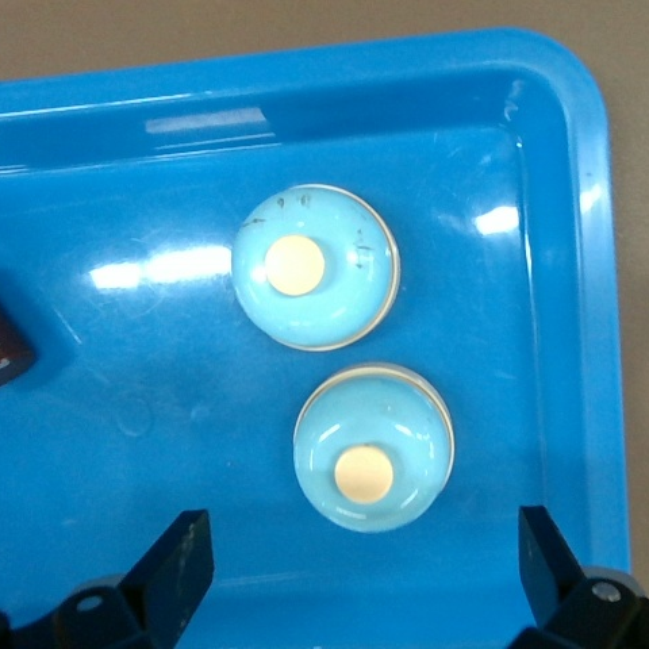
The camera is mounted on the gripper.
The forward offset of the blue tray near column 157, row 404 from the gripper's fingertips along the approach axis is 63 mm.
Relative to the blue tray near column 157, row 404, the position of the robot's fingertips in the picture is lower.
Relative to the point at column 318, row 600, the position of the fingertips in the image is higher.
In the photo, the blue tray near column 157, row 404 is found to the left of the gripper.
